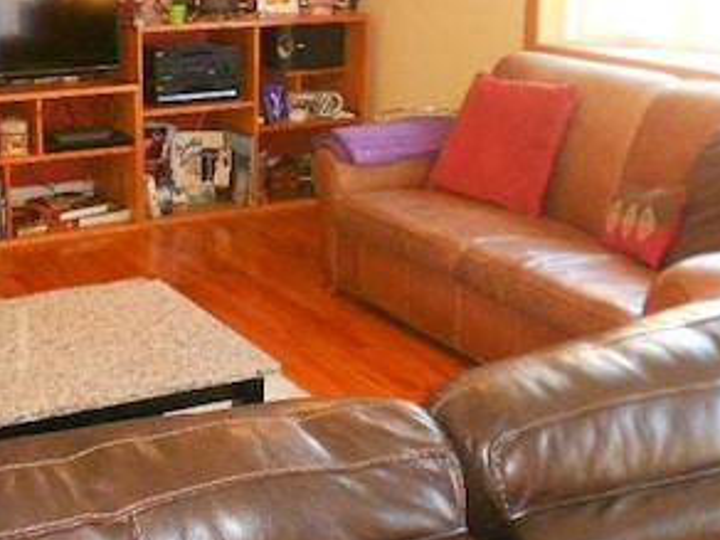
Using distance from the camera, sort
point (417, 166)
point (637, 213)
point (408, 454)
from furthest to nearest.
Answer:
1. point (417, 166)
2. point (637, 213)
3. point (408, 454)

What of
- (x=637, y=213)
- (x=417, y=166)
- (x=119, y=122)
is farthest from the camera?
(x=119, y=122)

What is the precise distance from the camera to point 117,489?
1032mm

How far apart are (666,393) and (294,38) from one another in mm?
4526

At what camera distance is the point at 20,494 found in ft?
3.30

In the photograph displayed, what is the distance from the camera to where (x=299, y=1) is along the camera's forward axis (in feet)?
18.9

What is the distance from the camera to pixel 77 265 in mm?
4895

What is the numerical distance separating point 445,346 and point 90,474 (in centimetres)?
313

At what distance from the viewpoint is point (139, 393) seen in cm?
255

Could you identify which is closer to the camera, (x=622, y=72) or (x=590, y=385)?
(x=590, y=385)

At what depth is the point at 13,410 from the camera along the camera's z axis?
2417 mm

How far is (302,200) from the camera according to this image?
19.2ft

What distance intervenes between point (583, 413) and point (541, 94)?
10.2 feet

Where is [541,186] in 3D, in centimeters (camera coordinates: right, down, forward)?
(62, -30, 418)

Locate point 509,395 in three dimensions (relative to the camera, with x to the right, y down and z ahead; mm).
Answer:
(151, 127, 1259)

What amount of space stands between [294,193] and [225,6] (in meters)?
1.01

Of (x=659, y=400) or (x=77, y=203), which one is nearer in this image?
(x=659, y=400)

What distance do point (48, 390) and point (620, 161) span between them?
7.43 ft

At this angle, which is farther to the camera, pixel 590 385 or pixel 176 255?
pixel 176 255

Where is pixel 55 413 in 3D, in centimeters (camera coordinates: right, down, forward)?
(-63, 30, 243)

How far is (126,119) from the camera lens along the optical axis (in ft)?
17.5

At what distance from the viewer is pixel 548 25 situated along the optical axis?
484cm

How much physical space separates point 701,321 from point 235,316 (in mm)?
3047
